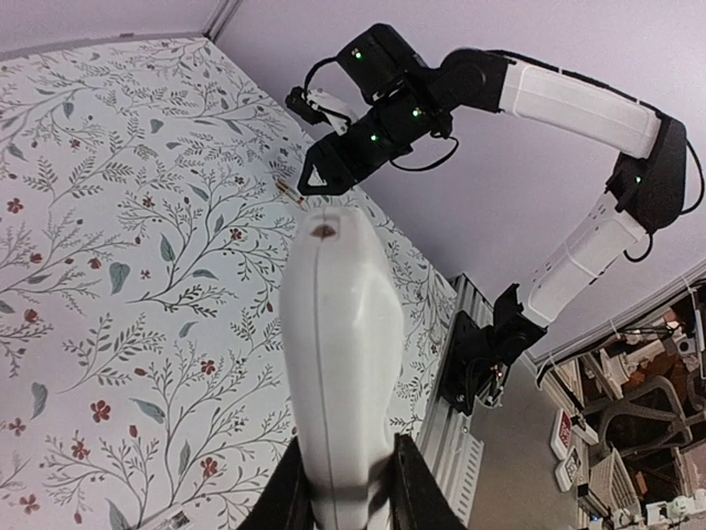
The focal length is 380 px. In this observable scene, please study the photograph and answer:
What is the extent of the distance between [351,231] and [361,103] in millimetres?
642

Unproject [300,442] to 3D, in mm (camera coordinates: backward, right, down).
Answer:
(-66, -9, 35)

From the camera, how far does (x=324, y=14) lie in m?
0.591

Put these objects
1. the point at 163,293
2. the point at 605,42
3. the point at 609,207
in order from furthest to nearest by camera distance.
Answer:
1. the point at 605,42
2. the point at 609,207
3. the point at 163,293

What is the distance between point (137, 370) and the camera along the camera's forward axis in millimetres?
261

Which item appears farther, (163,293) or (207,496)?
(163,293)

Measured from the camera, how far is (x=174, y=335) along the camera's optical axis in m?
0.301

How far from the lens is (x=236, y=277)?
382 millimetres

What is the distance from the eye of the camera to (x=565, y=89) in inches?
11.79

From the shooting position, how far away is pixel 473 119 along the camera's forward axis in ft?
1.960

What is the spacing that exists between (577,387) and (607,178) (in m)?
0.636

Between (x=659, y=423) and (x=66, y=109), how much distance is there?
224.5 centimetres

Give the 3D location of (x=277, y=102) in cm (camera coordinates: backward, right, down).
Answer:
(-70.4, -14.6, -31.6)

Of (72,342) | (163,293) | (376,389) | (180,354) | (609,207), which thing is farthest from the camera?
(609,207)

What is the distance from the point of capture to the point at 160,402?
10.23 inches

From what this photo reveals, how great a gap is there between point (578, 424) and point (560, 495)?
223mm

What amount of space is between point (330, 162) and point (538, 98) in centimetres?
23.5

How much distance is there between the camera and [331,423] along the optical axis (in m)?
0.061

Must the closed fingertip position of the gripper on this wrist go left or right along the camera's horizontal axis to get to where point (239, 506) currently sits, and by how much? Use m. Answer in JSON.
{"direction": "left", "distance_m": 0.089}

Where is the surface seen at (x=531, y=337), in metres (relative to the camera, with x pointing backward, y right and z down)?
(-0.462, 0.245, 0.105)

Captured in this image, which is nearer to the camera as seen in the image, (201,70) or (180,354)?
(180,354)

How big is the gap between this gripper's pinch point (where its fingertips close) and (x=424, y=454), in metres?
0.377

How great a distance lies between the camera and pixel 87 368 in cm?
23.3

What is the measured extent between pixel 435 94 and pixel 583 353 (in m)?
0.663

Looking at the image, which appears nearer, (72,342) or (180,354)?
(72,342)

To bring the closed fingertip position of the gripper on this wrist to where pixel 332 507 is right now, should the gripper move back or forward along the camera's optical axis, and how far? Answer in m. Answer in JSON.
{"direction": "back", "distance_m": 0.020}

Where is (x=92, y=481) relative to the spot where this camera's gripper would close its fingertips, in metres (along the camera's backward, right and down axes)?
(-0.097, -0.182, 0.104)
